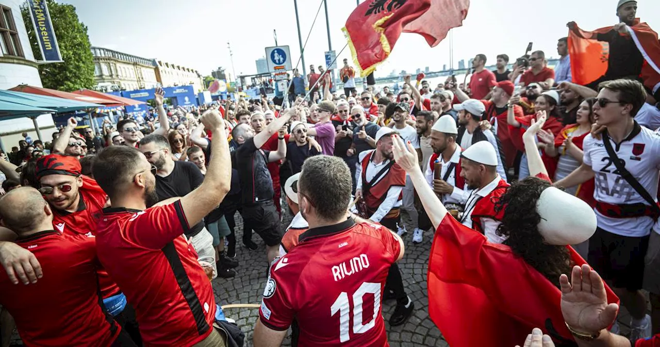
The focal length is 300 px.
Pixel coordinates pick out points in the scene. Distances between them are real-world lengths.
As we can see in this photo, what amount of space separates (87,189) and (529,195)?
143 inches

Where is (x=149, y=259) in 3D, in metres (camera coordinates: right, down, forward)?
(-0.99, 0.47, 1.66)

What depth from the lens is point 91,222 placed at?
2.67 metres

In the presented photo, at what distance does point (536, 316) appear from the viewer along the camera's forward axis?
1512mm

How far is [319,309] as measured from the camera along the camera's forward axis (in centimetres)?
156

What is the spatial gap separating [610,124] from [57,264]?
14.2 ft

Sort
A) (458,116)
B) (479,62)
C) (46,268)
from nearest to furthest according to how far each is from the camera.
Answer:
(46,268), (458,116), (479,62)

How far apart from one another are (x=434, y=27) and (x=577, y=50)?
2.95 m

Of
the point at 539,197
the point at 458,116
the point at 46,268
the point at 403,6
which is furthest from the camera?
the point at 458,116

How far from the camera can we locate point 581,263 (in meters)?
1.64

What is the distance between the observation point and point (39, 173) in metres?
2.45

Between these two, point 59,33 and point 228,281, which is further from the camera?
point 59,33

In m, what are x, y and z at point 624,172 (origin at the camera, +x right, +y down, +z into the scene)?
(2.51, -0.01, 2.58)

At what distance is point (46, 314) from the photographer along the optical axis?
187 cm

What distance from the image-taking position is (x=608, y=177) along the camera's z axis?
8.86ft

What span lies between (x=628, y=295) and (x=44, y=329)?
15.0 feet

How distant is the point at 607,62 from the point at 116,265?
689 centimetres

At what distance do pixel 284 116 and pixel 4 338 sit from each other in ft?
11.4

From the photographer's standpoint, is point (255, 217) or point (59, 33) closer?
point (255, 217)

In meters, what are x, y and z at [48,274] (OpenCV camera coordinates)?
(-1.71, 0.61, 1.83)

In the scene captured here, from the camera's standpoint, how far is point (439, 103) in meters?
6.36

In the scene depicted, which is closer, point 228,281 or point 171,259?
point 171,259

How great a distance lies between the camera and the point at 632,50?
15.0ft
